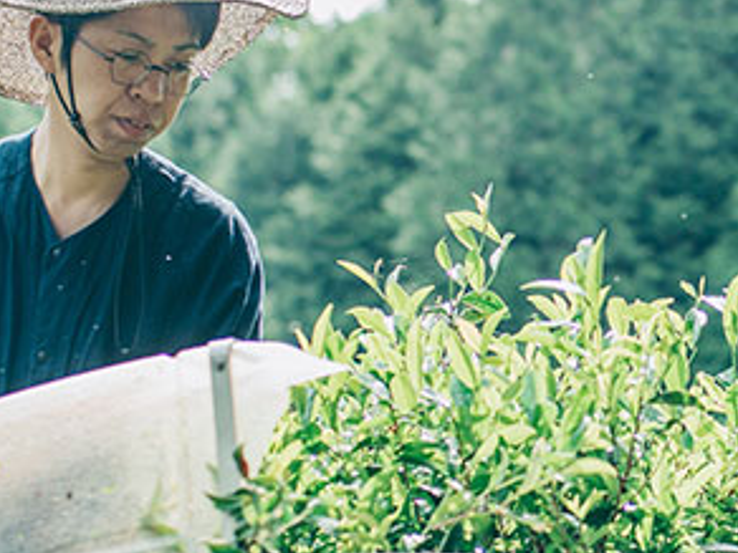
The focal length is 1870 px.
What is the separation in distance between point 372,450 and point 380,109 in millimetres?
33659

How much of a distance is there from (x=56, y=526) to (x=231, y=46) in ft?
6.45

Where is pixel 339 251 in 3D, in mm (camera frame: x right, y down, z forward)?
(-536, -495, 36730)

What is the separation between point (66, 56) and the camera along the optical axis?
4.40m

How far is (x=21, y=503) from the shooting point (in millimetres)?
3315

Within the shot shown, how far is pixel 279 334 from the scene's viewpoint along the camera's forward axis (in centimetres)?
3933

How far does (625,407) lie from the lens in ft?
12.1

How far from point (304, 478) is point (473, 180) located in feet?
92.6

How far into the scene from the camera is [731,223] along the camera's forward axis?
29.3m

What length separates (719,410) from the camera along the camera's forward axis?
414 centimetres

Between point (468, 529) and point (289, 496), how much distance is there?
0.36 metres

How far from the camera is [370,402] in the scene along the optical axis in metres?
3.68

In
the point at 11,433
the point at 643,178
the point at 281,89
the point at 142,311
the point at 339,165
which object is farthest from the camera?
the point at 281,89

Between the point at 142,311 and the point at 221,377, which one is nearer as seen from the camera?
the point at 221,377

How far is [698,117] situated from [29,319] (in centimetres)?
2724

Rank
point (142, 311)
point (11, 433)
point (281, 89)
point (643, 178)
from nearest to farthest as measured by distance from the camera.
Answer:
point (11, 433)
point (142, 311)
point (643, 178)
point (281, 89)

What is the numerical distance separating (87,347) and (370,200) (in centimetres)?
3209

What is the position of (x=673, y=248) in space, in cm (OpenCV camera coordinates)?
(487, -44, 2971)

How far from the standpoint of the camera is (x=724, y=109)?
30421 millimetres

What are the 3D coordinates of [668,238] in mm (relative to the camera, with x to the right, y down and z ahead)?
(4826, -607, 29937)

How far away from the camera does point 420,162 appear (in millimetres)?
34984

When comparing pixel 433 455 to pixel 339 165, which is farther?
pixel 339 165

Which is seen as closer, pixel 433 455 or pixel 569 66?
pixel 433 455
